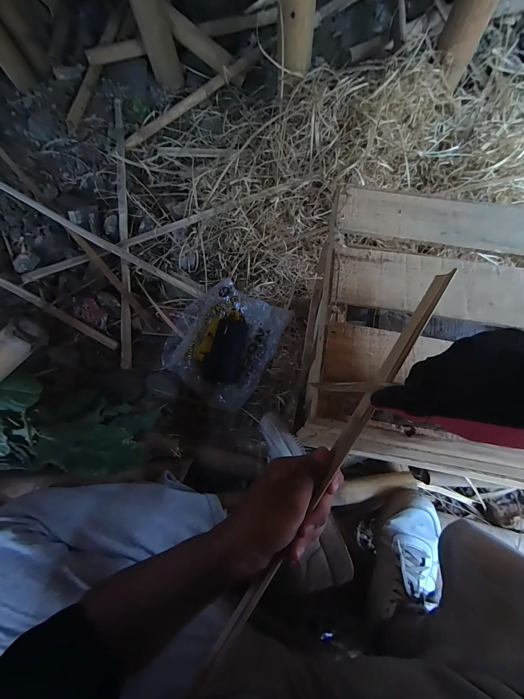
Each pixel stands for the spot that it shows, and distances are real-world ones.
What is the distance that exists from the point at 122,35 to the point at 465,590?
68.19 inches

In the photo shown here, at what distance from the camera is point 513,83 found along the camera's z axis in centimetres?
77.6

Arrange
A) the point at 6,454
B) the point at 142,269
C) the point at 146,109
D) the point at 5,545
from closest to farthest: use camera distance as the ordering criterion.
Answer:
1. the point at 5,545
2. the point at 6,454
3. the point at 142,269
4. the point at 146,109

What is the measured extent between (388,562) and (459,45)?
3.982 ft

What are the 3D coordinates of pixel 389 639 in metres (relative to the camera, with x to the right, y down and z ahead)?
(0.184, 0.421, 0.411)

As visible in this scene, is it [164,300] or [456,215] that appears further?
[164,300]

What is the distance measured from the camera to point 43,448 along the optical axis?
514 millimetres

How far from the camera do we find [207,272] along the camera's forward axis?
0.823 m

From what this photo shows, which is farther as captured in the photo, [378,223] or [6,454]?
[6,454]

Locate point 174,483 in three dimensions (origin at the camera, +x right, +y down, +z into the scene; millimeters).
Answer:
(-162, 249, 528)

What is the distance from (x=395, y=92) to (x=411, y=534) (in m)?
1.017

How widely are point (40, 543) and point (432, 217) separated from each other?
0.711 m

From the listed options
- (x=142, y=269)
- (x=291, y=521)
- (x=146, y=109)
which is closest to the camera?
(x=291, y=521)

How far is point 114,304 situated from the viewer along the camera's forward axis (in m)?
0.769

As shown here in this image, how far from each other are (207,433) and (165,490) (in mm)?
176

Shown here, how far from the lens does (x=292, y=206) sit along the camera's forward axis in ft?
2.599

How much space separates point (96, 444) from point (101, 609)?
31.3 cm

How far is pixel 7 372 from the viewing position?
0.478m

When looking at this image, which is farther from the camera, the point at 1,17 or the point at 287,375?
the point at 1,17

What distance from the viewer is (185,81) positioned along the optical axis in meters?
1.022

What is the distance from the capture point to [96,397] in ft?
2.153

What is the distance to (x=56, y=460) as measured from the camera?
1.700 ft

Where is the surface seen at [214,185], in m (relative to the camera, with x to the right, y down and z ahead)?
(-0.142, -0.489, 0.849)
